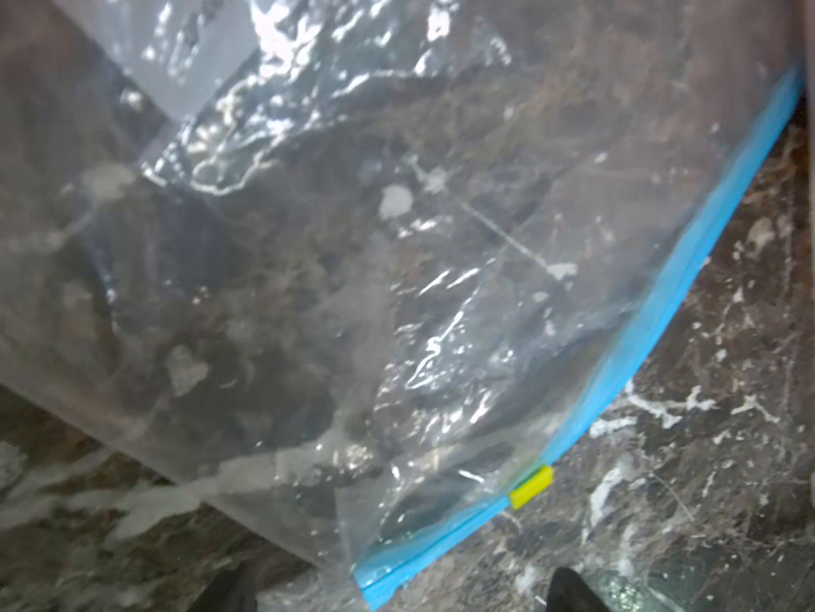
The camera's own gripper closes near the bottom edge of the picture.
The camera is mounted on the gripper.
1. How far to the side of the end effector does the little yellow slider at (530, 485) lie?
Should be 3.8 cm right.
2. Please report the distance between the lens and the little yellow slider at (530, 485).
The little yellow slider at (530, 485) sits about 12.7 cm away.
